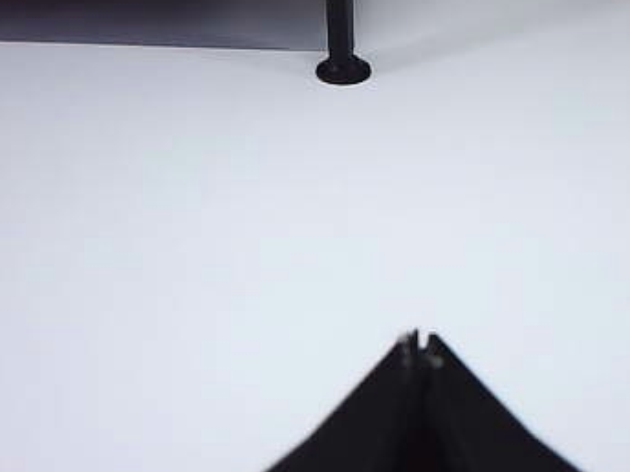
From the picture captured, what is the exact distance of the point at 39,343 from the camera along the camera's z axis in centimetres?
28.9

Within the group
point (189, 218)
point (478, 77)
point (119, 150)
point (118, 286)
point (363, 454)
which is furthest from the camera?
point (478, 77)

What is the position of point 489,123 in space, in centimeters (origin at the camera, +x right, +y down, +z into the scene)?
(8.1, -5.3, 38.0)

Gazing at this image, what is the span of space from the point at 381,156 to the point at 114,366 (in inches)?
5.81

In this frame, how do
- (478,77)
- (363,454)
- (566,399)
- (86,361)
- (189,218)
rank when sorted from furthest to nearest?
(478,77), (189,218), (86,361), (566,399), (363,454)

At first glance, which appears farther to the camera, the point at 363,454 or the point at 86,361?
the point at 86,361

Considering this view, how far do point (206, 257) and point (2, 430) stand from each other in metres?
0.090

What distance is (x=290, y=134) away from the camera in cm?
38.2

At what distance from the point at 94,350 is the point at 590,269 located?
17.4 cm

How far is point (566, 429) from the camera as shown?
0.244 meters

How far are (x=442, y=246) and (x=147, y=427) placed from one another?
0.123m

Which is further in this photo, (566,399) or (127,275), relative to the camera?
(127,275)

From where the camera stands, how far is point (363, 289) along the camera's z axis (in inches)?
11.71

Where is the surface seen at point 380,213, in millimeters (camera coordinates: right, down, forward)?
(26, -9, 332)

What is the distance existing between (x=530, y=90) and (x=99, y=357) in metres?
0.241

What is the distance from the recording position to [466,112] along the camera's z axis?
389 mm

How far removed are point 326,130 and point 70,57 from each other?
0.156 m

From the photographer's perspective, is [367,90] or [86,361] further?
[367,90]

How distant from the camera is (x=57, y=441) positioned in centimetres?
25.7

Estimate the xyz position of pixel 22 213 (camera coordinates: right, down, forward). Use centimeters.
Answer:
(-11.4, -1.0, 34.6)

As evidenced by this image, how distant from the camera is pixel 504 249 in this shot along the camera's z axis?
1.016 ft

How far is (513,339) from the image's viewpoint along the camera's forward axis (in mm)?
274

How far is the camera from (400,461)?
0.102m
